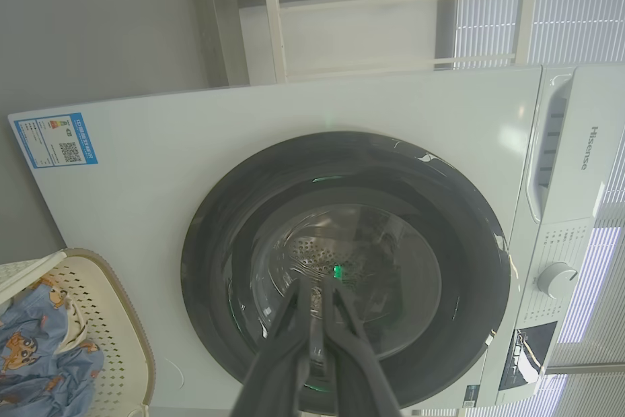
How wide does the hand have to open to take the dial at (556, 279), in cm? 5.3 centimeters
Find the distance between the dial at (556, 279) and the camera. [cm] Approximately 49.7 centimeters.
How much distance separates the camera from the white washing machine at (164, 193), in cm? The white washing machine at (164, 193) sits about 47.2 centimeters away.
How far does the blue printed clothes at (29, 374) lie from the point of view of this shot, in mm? Approximately 406 millimeters.
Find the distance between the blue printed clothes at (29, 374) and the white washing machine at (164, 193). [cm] They're about 28.8 centimeters apart.
